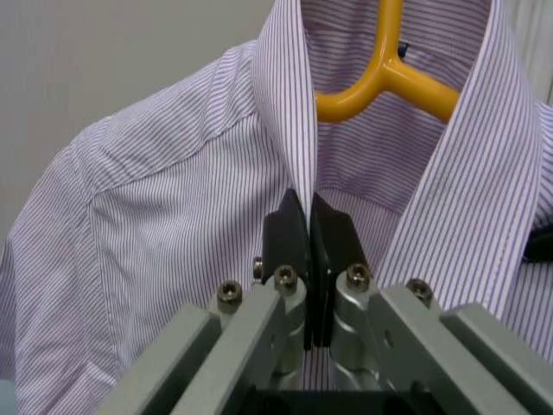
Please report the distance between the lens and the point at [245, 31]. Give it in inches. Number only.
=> 18.0
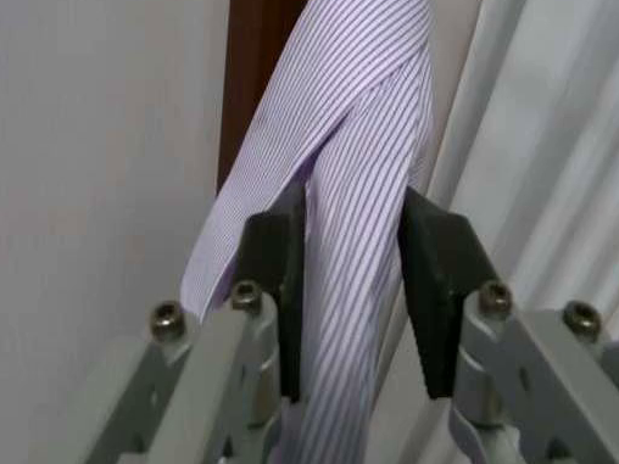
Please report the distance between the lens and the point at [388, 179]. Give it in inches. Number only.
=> 5.0
